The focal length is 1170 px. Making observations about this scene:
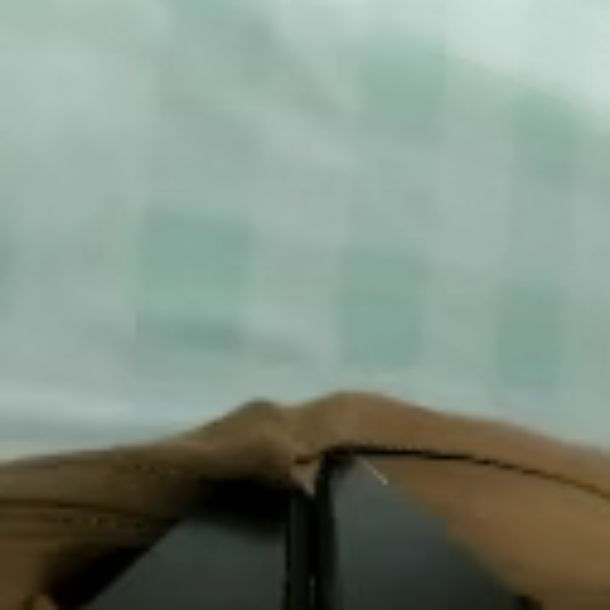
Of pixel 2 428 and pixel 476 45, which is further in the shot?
pixel 476 45

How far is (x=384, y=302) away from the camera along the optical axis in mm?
405

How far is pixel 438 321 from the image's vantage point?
420 millimetres

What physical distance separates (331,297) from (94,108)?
104 millimetres

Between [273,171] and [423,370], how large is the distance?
94 millimetres

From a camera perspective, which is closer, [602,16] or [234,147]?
[234,147]

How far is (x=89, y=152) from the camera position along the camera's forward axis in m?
0.333

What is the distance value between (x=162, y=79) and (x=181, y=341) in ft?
0.258

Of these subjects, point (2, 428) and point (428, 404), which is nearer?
point (2, 428)

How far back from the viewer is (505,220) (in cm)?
43.8

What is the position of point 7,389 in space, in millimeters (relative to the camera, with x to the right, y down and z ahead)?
(-81, 23, 320)

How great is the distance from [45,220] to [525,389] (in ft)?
0.678

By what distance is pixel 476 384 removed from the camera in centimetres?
43.1

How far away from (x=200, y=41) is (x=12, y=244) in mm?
88

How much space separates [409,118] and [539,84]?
0.071 metres

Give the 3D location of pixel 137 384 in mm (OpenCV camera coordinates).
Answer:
(-49, 24, 345)

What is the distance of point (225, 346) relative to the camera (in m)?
0.364

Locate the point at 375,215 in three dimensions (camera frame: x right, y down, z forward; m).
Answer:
(0.024, -0.031, 0.399)

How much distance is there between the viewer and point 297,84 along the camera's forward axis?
14.87 inches

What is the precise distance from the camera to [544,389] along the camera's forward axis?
454 mm

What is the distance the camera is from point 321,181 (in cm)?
38.4
